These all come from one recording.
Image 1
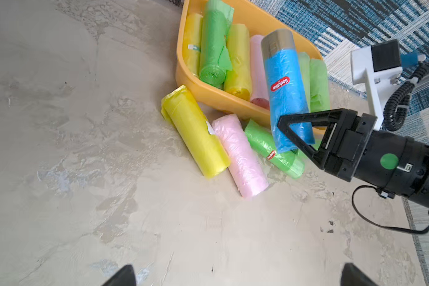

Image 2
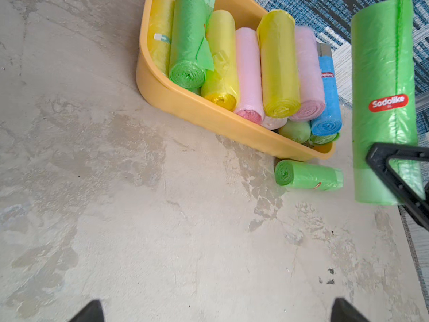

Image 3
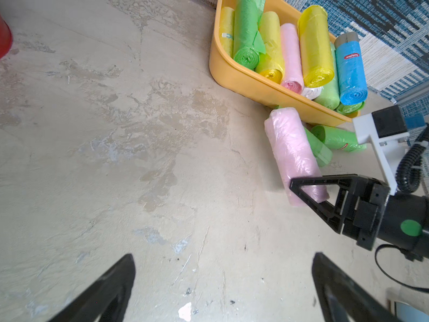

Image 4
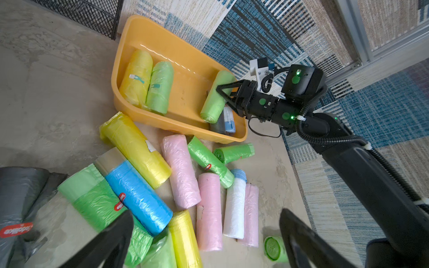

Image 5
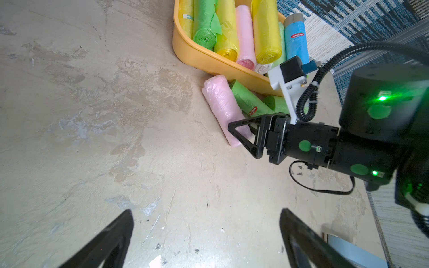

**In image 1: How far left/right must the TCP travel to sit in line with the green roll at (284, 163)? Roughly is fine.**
Best guess: 3 inches right.

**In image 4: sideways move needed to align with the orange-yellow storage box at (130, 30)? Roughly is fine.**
Just about 7 inches left.

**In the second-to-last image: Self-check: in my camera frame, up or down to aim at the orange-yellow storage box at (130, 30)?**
Up, toward the orange-yellow storage box at (130, 30).

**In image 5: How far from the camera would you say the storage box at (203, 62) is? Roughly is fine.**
Its depth is about 12 inches.

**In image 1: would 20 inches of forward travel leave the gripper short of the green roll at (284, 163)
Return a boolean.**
false

